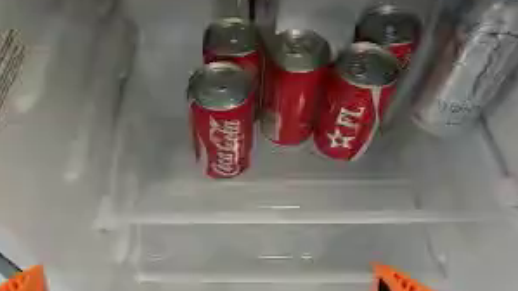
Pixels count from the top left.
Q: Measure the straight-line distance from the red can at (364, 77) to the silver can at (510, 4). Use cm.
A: 11.2 cm.
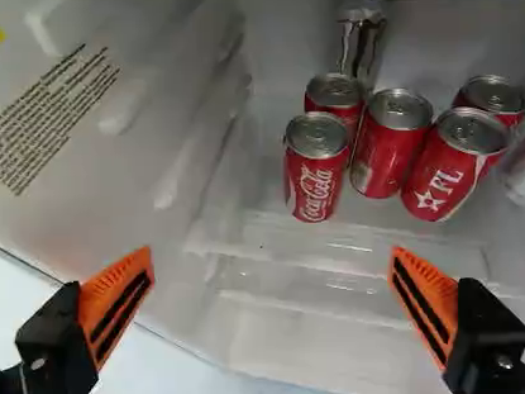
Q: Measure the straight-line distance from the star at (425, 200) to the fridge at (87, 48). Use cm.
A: 28.8 cm.
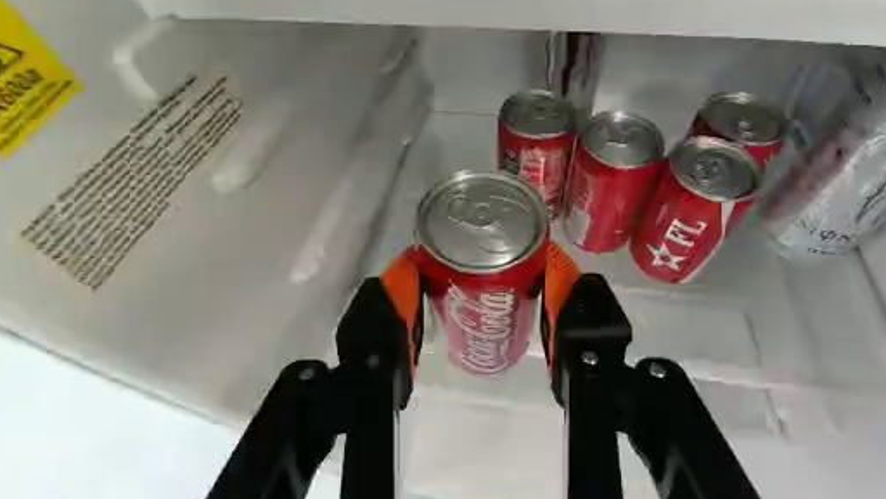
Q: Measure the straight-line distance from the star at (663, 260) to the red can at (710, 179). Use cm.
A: 7.4 cm.
